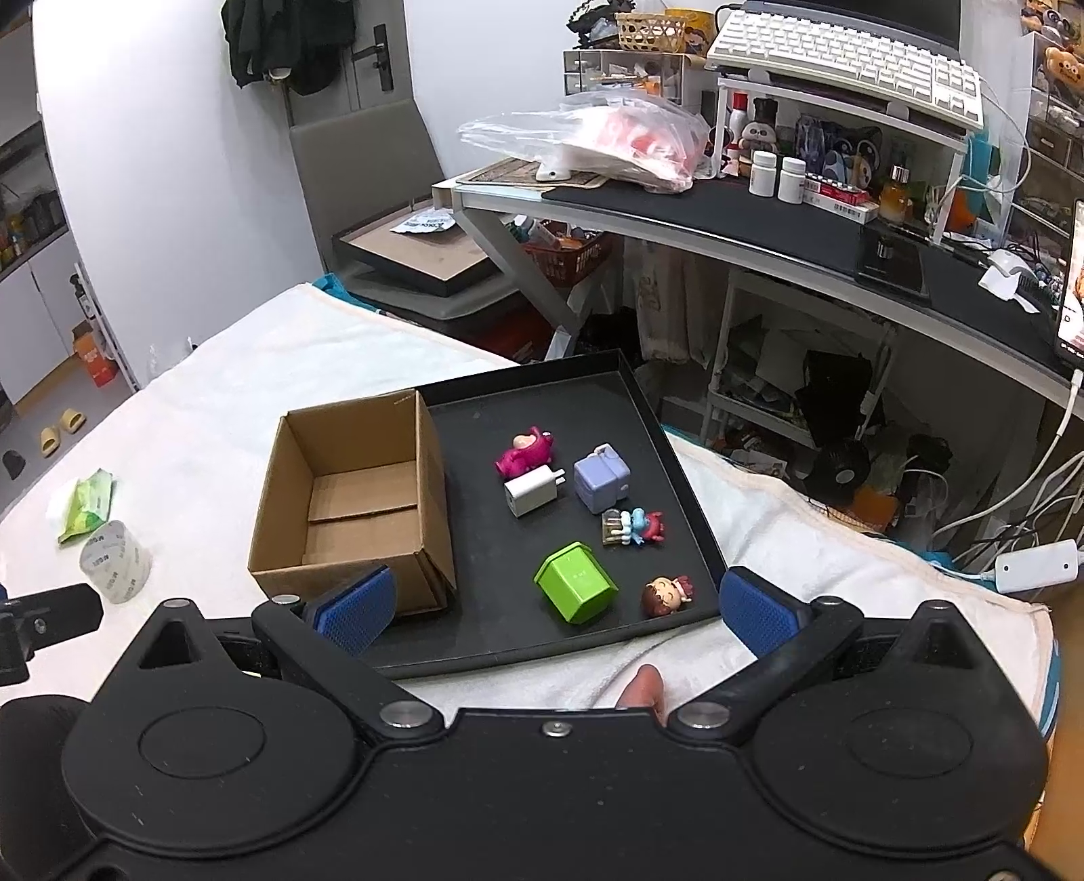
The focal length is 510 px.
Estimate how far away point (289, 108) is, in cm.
132.7
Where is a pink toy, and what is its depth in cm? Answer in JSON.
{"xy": [526, 451], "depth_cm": 49.9}
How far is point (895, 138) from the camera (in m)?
0.523
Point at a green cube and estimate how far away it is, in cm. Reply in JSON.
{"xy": [576, 583], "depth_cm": 37.9}
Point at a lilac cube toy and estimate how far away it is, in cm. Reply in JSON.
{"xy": [600, 475], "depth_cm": 45.8}
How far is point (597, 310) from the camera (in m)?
1.047
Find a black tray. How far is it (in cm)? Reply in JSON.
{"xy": [515, 650], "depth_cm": 36.6}
